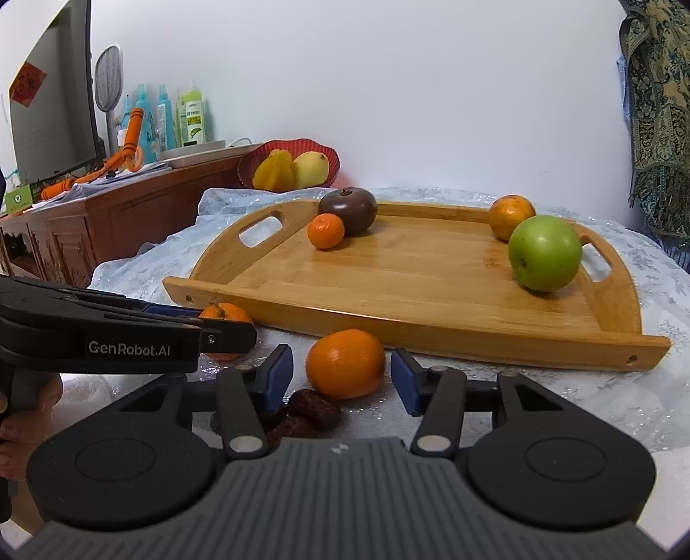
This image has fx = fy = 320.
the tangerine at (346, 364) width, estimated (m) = 0.040
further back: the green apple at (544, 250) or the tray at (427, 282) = tray
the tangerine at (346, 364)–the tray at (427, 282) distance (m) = 0.124
